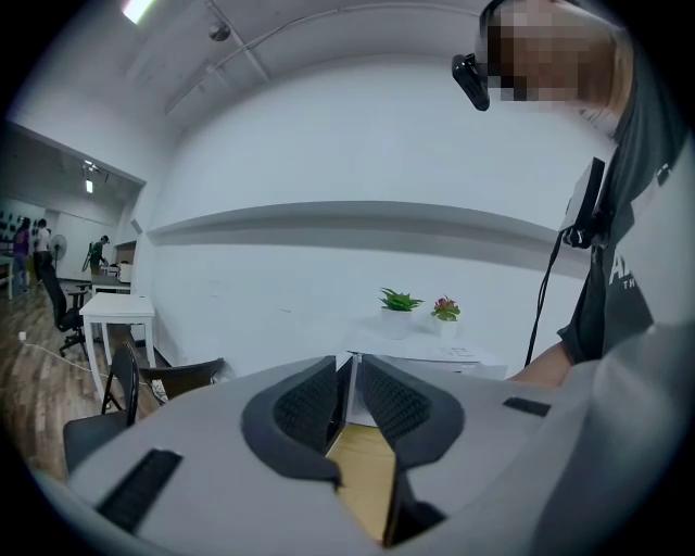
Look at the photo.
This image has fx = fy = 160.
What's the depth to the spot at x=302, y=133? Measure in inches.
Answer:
27.5 inches
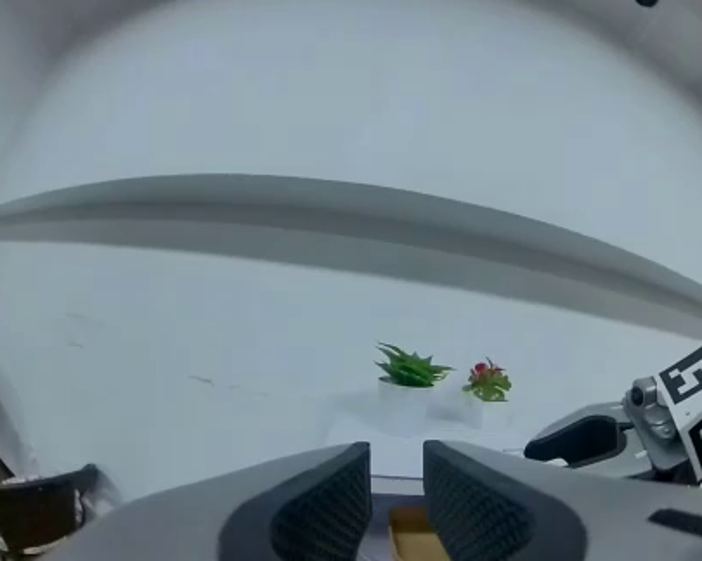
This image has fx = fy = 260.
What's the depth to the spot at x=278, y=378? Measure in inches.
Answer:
25.1 inches
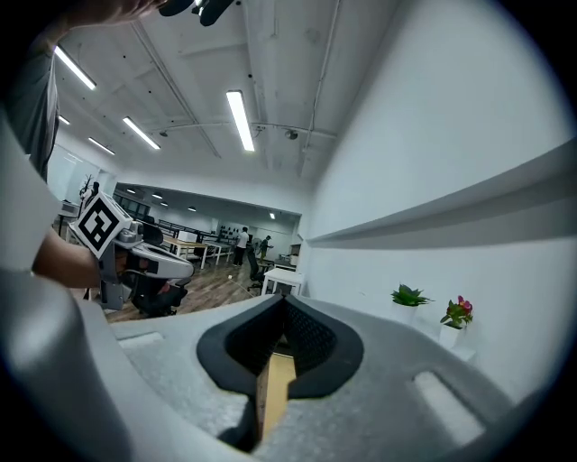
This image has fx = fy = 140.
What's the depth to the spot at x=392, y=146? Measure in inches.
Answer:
24.4 inches
